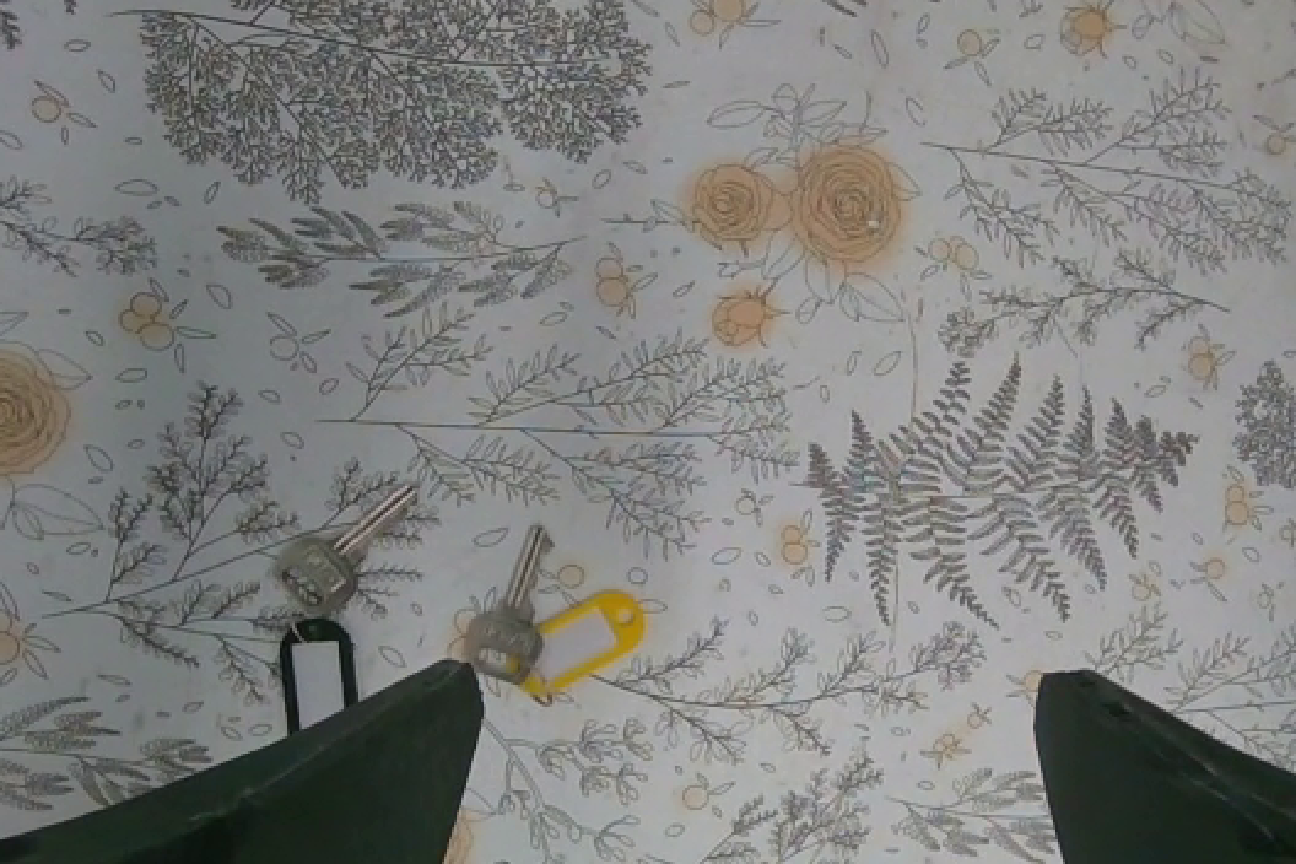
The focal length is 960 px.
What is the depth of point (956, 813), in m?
0.358
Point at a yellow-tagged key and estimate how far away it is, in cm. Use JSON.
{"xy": [600, 629], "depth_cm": 32.5}
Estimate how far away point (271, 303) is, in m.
0.299
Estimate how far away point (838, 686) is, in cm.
34.6
